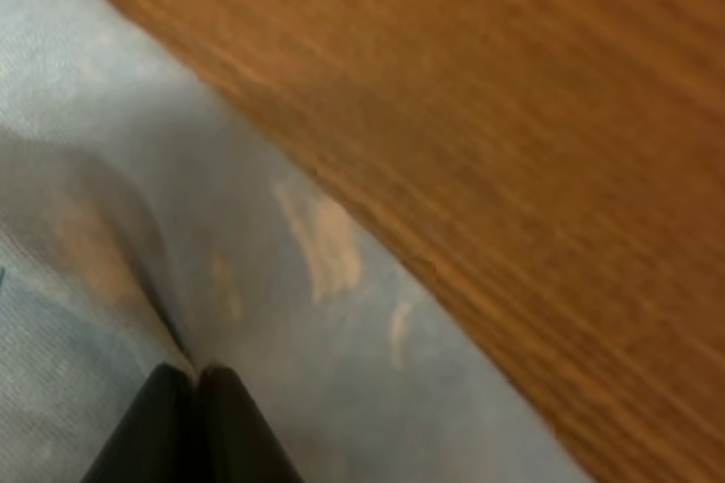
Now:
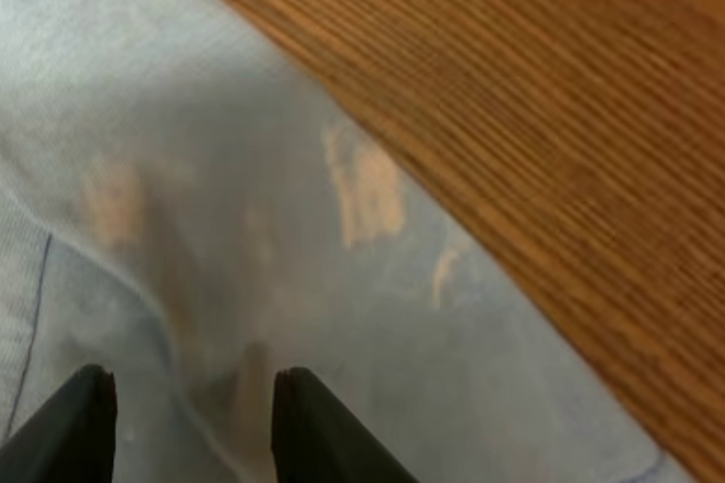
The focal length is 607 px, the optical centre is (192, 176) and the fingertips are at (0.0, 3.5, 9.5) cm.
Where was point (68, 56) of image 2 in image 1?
[15, 110]
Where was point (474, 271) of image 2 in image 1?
[429, 324]
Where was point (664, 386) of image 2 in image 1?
[616, 436]
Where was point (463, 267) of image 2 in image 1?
[418, 320]
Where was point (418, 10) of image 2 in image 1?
[368, 65]
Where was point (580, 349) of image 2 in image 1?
[533, 400]
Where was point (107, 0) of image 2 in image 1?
[56, 54]
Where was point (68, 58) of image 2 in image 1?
[15, 112]
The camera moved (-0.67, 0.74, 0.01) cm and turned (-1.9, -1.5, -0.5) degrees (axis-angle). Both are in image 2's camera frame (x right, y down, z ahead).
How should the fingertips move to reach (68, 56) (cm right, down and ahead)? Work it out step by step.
Same point in image 1: (15, 110)
Lens distortion: small
Corrected for the turn = (15, 110) rotated by (1.9, 1.5, 0.5) degrees = (32, 89)
Parallax in x = 32 − 68 = -36 px
Pixels from centre = 32 − 192 = -160 px
Depth = (focal length × move right − pixels from centre × move ahead) ÷ parallax = (607 × (-0.67) − (-160) × 0.01) ÷ (-36) = (-406.69 − (-1.6)) ÷ (-36) = -405.09 ÷ (-36) = 11.3 cm
Right of the camera = (x − centre x) × depth ÷ focal length = (68 − 192) × 11.3 ÷ 607 = -2.3 cm
Down from the camera = (y − centre y) × depth ÷ focal length = (56 − 176) × 11.3 ÷ 607 = -2.2 cm
From the fingertips = (right, down, depth) − fingertips = (-2.3, -2.2, 11.3) − (0.0, 3.5, 9.5) = (-2.3, -5.7, 1.8) cm
Would closing now pinch that exact spot? no
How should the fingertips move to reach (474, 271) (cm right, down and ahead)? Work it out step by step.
Same point in image 1: (429, 324)
Lens distortion: small
Corrected for the turn = (429, 324) rotated by (1.9, 1.5, 0.5) degrees = (444, 306)
Parallax in y = 306 − 271 = 35 px
Pixels from centre = 306 − 176 = 130 px
Depth = (focal length × move down − pixels from centre × move ahead) ÷ parallax = (607 × 0.74 − 130 × 0.01) ÷ 35 = (449.18 − 1.3) ÷ 35 = 447.88 ÷ 35 = 12.8 cm
Right of the camera = (x − centre x) × depth ÷ focal length = (474 − 192) × 12.8 ÷ 607 = 5.9 cm
Down from the camera = (y − centre y) × depth ÷ focal length = (271 − 176) × 12.8 ÷ 607 = 2.0 cm
From the fingertips = (right, down, depth) − fingertips = (5.9, 2.0, 12.8) − (0.0, 3.5, 9.5) = (5.9, -1.5, 3.3) cm
Would closing now pinch that exact spot? no
